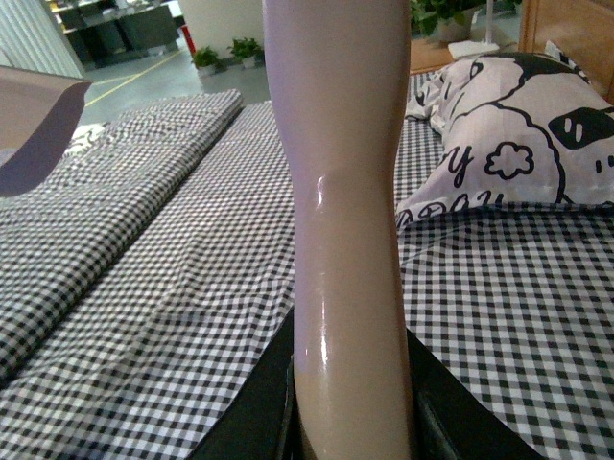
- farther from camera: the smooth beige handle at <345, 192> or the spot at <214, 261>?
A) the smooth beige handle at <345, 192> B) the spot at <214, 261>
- B
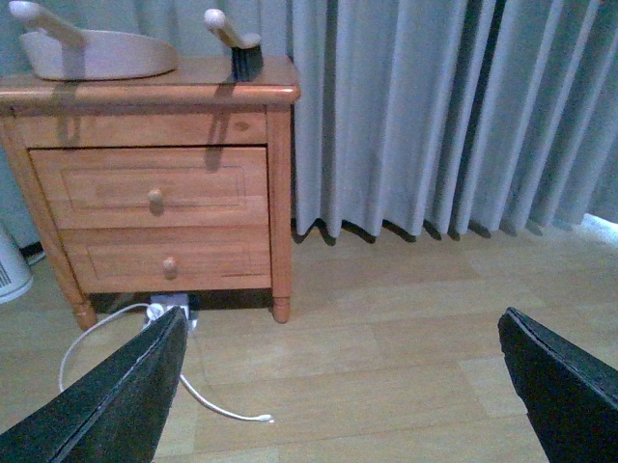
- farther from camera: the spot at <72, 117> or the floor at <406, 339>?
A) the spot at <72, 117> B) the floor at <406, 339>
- B
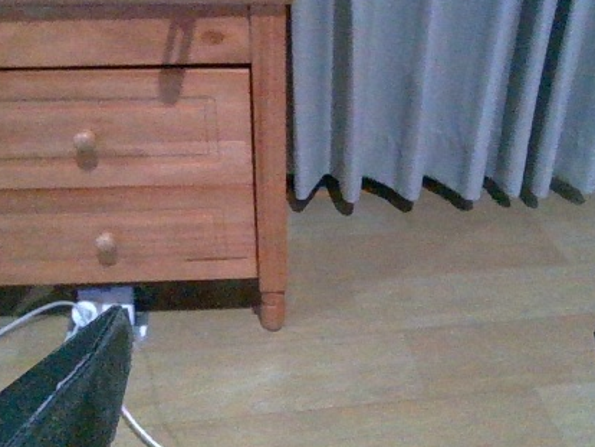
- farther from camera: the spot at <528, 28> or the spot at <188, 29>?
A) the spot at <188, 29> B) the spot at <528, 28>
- B
